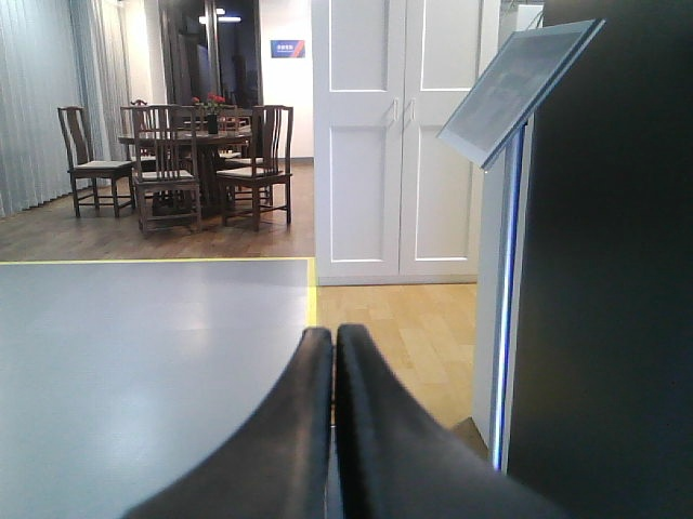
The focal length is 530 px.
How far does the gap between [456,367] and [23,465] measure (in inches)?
59.75

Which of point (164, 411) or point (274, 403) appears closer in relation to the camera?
point (274, 403)

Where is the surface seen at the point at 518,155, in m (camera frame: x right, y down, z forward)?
(0.268, -0.125, 0.777)

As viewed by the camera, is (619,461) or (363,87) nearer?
(619,461)

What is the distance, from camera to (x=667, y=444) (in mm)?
715

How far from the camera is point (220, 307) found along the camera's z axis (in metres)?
2.762

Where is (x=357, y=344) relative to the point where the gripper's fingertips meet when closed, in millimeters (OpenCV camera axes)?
(5, -8, -6)

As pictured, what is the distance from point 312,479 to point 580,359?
994 mm

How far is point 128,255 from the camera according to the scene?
3803 millimetres

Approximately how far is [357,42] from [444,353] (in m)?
1.557

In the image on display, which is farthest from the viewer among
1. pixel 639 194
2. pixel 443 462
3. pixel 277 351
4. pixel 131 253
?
pixel 131 253

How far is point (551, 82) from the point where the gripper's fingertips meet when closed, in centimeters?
60.8

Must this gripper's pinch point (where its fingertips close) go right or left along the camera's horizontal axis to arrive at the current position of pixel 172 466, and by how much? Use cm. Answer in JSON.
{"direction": "left", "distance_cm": 49.0}

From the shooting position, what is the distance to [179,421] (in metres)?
1.847

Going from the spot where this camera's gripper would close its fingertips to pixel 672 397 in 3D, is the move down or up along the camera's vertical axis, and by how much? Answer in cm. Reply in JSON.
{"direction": "down", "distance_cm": 17.4}

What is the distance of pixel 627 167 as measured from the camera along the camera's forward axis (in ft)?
2.580

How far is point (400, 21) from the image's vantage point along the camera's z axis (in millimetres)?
2632

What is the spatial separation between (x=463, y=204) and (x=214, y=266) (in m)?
1.607

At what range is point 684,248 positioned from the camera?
0.672 metres

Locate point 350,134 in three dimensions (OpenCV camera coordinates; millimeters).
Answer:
(87, -556, 2780)

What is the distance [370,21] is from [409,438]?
2.791 m

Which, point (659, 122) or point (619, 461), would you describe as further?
point (619, 461)

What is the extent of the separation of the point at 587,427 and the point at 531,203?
44.5 centimetres

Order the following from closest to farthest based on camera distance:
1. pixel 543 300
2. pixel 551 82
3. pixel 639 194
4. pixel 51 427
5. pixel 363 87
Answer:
pixel 551 82 < pixel 639 194 < pixel 543 300 < pixel 51 427 < pixel 363 87

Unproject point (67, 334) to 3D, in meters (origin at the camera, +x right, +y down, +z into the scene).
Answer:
(-1.272, 0.449, 2.573)

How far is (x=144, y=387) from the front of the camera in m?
2.068

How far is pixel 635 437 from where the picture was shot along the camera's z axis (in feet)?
2.589
